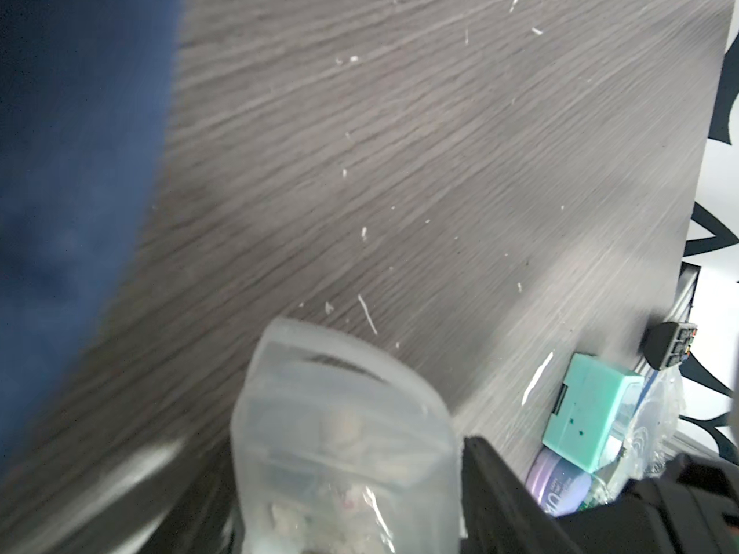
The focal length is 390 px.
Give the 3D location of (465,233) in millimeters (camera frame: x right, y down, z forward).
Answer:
(34, -15, 141)

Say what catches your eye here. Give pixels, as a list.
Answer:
- case [341,451]

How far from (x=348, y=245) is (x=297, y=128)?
0.033 m

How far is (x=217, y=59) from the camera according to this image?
0.069 meters

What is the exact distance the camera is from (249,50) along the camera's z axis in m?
0.073

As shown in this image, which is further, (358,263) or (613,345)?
(613,345)

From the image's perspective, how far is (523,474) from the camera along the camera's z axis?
0.264 metres

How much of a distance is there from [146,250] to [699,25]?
1.154 feet

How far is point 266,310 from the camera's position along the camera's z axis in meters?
0.095

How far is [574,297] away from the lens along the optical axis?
0.235m

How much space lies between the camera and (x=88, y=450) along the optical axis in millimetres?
77

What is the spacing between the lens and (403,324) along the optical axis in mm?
133

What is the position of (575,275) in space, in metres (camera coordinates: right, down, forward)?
(0.116, -0.002, 0.227)

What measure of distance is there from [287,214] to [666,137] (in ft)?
0.975

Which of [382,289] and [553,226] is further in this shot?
[553,226]

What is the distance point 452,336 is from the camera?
15.6cm

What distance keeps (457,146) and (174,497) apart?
4.67 inches

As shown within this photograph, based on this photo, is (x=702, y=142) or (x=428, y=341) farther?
(x=702, y=142)
